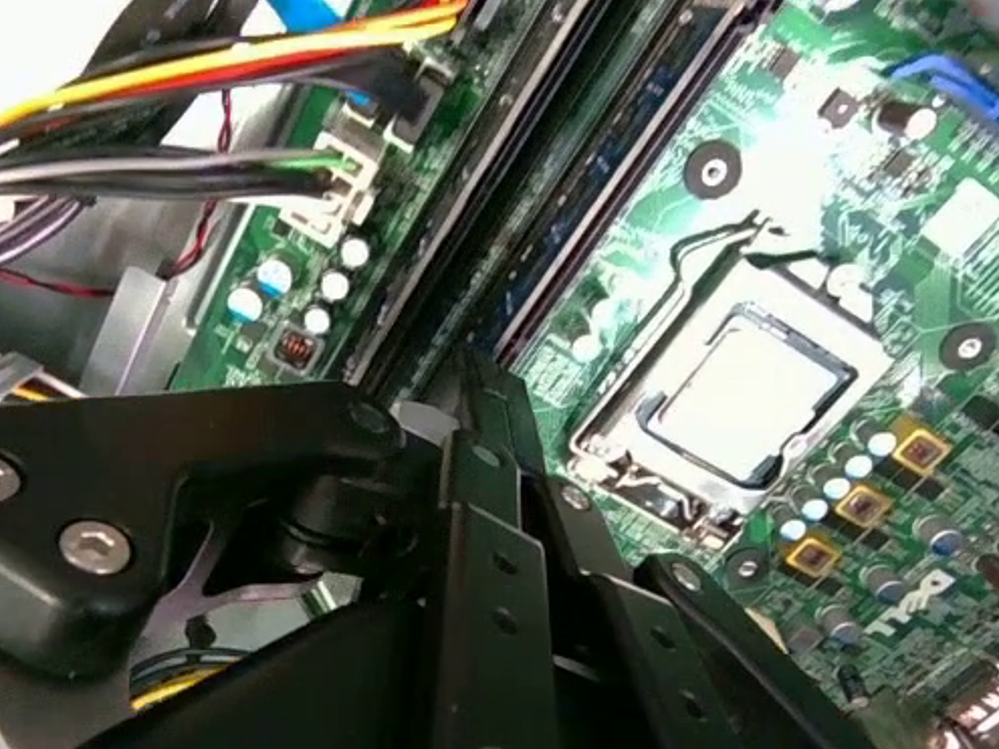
Width of the processor socket please.
(A) 0.067 m (B) 0.125 m
(A) 0.067 m

